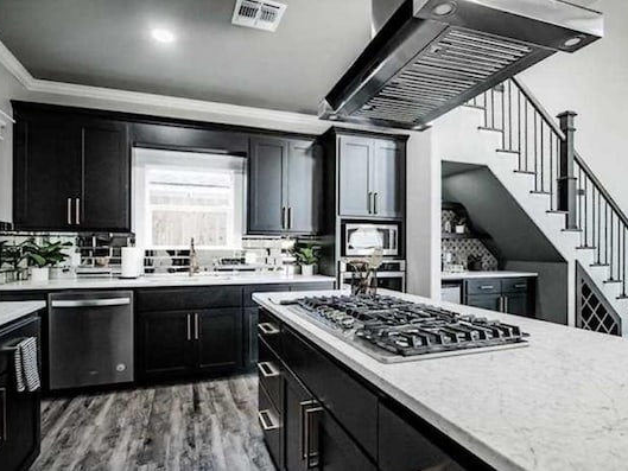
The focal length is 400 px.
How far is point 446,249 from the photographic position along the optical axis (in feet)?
17.1

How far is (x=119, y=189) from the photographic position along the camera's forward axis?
365 cm

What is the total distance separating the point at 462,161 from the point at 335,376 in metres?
3.44

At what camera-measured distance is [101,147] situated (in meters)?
3.60

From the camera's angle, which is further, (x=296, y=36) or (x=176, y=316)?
(x=176, y=316)

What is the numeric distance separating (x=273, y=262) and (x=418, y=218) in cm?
168

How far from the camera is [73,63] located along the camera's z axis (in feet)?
10.6

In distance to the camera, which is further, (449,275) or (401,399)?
(449,275)

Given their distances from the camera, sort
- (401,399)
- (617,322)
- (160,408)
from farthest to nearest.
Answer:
(617,322) → (160,408) → (401,399)

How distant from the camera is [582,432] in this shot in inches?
26.7

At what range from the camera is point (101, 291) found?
3.31 metres

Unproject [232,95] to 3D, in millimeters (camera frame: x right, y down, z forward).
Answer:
(-829, -1415, 3984)

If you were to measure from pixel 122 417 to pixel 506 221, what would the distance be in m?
4.28

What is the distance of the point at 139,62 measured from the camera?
324 centimetres

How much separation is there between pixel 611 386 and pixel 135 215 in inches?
159

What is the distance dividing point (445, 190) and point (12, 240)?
15.4ft

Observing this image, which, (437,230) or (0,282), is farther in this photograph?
(437,230)

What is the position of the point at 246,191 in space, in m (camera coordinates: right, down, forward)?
(-0.71, -0.46, 4.14)

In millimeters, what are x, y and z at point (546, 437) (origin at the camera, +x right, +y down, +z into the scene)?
(384, 333, 661)

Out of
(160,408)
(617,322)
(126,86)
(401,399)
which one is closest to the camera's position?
(401,399)

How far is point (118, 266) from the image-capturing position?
3934 mm

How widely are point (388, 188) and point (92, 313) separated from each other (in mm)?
3113

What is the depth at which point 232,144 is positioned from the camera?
160 inches
